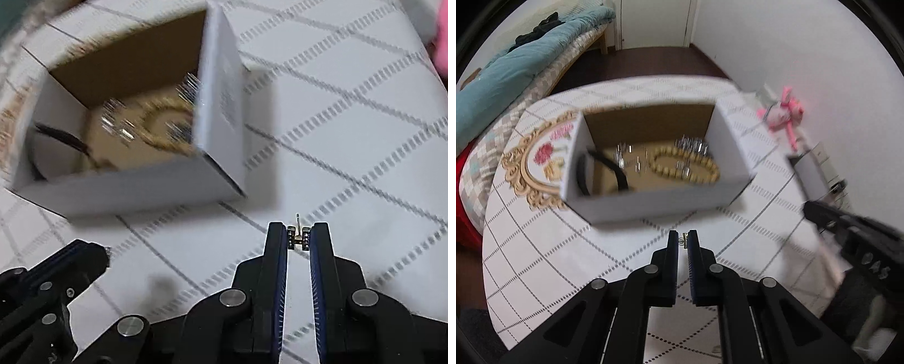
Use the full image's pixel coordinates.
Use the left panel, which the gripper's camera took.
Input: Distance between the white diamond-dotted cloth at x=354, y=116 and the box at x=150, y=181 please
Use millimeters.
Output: 144 millimeters
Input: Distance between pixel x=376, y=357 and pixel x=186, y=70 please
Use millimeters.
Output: 261 millimeters
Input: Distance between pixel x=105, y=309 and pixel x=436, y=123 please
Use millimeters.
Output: 280 millimeters
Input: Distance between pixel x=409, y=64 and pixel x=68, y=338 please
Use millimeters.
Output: 271 millimeters
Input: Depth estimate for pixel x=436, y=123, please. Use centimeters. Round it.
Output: 19 centimeters
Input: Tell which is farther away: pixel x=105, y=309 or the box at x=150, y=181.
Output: Pixel x=105, y=309
